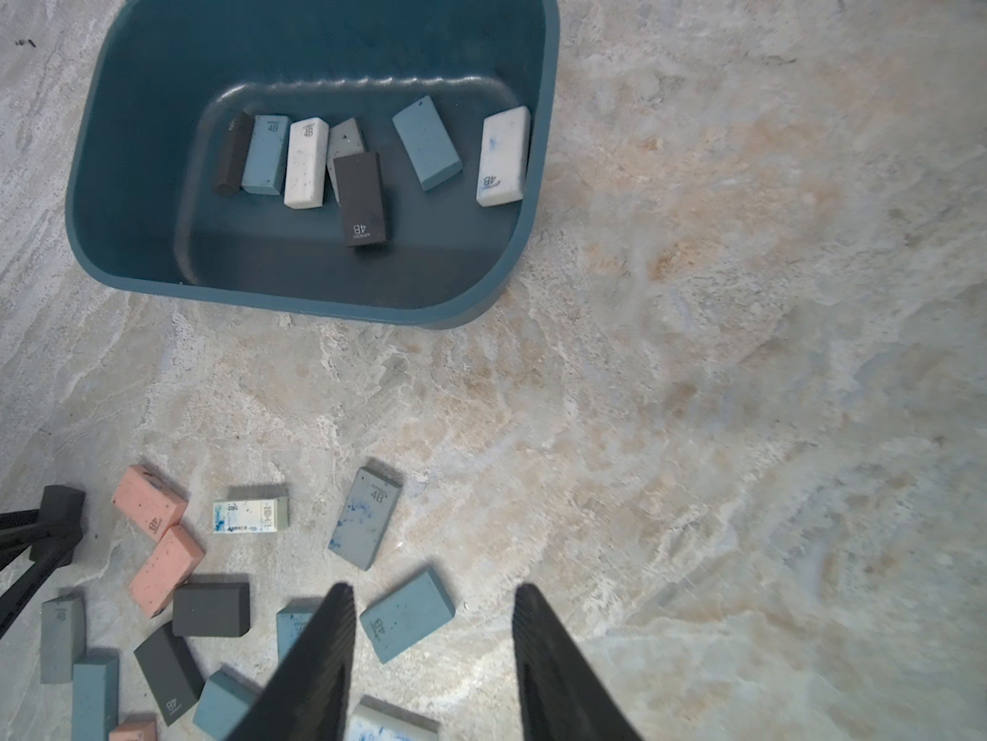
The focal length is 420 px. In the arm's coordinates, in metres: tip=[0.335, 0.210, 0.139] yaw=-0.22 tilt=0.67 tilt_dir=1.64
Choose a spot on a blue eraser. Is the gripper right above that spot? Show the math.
Blue eraser: pixel (424, 137)
Going straight down, the gripper lands at: (494, 520)
Offset right in the image ≈ -0.033 m
Offset up in the image ≈ 0.195 m
Image right, in the arm's axes = (cos(yaw), sin(yaw)) = (cos(-0.22), sin(-0.22)) = (0.976, -0.218)
Image up, in the arm's axes = (-sin(yaw), cos(yaw)) = (0.218, 0.976)
Move = offset right * image right + offset up * image up = -0.033 * (0.976, -0.218) + 0.195 * (0.218, 0.976) = (0.010, 0.198) m
New position = tip + move = (0.335, 0.210) + (0.010, 0.198) = (0.345, 0.408) m
Length of the move = sqrt(0.010^2 + 0.198^2) = 0.198 m
Lined up (within 0.02 m)? 0.198 >= 0.02, so no
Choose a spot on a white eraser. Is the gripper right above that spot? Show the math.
White eraser: pixel (507, 127)
Going straight down, the gripper lands at: (494, 520)
Offset right in the image ≈ 0.013 m
Offset up in the image ≈ 0.190 m
Image right, in the arm's axes = (cos(yaw), sin(yaw)) = (cos(-0.22), sin(-0.22)) = (0.976, -0.218)
Image up, in the arm's axes = (-sin(yaw), cos(yaw)) = (0.218, 0.976)
Move = offset right * image right + offset up * image up = 0.013 * (0.976, -0.218) + 0.190 * (0.218, 0.976) = (0.054, 0.183) m
New position = tip + move = (0.335, 0.210) + (0.054, 0.183) = (0.389, 0.393) m
Length of the move = sqrt(0.054^2 + 0.183^2) = 0.191 m
Lined up (within 0.02 m)? 0.191 >= 0.02, so no
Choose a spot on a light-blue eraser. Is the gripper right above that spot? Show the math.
Light-blue eraser: pixel (268, 142)
Going straight down, the gripper lands at: (494, 520)
Offset right in the image ≈ -0.132 m
Offset up in the image ≈ 0.207 m
Image right, in the arm's axes = (cos(yaw), sin(yaw)) = (cos(-0.22), sin(-0.22)) = (0.976, -0.218)
Image up, in the arm's axes = (-sin(yaw), cos(yaw)) = (0.218, 0.976)
Move = offset right * image right + offset up * image up = -0.132 * (0.976, -0.218) + 0.207 * (0.218, 0.976) = (-0.084, 0.231) m
New position = tip + move = (0.335, 0.210) + (-0.084, 0.231) = (0.251, 0.441) m
Length of the move = sqrt((-0.084)^2 + 0.231^2) = 0.246 m
Lined up (within 0.02 m)? 0.246 >= 0.02, so no
